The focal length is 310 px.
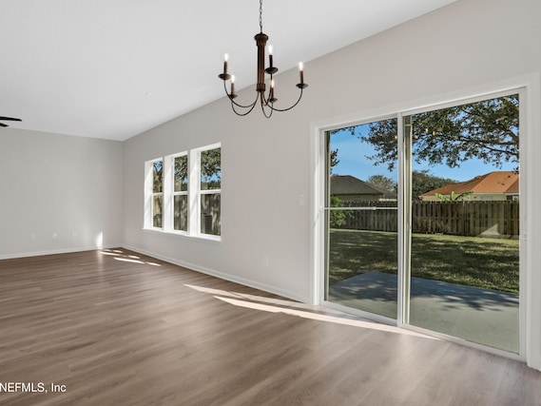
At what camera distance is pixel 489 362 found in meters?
2.26

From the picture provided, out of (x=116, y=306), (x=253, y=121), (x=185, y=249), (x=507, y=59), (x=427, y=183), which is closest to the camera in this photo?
(x=507, y=59)

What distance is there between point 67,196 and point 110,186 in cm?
97

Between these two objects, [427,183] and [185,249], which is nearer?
[427,183]

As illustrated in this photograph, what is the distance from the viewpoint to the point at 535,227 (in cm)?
218

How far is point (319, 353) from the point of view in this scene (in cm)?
240

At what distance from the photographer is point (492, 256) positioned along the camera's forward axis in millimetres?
2484

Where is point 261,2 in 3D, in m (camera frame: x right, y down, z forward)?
(-0.07, -1.60, 2.46)

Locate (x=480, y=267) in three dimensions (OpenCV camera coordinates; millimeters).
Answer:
(1715, 528, 2548)

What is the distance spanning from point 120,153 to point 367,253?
701cm

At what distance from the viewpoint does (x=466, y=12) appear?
8.13 ft

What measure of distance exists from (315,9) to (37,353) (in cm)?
354

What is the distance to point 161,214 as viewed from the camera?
6.77m

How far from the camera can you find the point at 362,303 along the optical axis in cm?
323

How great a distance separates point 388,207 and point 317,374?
1688mm

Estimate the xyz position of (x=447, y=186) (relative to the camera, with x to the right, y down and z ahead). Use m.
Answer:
(1.55, -0.14, 2.74)

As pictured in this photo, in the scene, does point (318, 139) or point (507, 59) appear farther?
point (318, 139)

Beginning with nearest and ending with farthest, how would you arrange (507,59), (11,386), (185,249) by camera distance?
(11,386) < (507,59) < (185,249)

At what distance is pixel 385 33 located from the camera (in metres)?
2.95

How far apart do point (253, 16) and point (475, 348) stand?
3.28 m

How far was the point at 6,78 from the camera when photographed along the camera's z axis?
3.88 metres

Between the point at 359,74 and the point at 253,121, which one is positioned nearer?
the point at 359,74

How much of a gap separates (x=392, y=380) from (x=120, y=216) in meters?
7.54
